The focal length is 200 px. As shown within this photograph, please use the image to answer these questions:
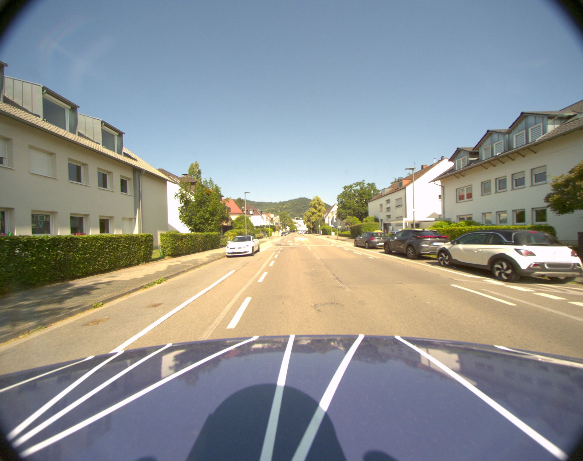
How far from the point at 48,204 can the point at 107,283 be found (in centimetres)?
742

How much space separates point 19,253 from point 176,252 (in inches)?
274

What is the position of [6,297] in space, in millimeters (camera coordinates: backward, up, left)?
(-5328, -1678, 7444)

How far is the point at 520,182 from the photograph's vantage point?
16920mm

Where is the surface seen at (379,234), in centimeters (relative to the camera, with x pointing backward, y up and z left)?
(-1602, -16, -682)

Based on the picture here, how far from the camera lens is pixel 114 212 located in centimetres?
1392

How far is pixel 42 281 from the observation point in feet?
19.9

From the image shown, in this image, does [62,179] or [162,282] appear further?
[62,179]

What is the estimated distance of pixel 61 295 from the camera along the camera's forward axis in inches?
219

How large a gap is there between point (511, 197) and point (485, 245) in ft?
47.7

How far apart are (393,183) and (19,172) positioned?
47.5 meters

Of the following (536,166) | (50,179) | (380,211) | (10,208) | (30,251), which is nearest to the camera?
(30,251)

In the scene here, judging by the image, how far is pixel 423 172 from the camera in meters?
29.8

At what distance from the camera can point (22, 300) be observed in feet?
17.5

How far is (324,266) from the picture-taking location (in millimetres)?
8355

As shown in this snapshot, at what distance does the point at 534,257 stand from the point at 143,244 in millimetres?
14309

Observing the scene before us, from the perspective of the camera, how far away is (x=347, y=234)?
137 feet

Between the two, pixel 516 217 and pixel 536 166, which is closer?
pixel 536 166

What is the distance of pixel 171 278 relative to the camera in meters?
7.70

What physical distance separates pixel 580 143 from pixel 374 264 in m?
15.0

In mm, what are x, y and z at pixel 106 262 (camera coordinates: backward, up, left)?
(-8037, -1179, 7296)

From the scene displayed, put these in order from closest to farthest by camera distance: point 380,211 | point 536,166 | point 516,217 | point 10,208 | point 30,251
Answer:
point 30,251 < point 10,208 < point 536,166 < point 516,217 < point 380,211

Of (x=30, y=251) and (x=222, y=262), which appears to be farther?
(x=222, y=262)
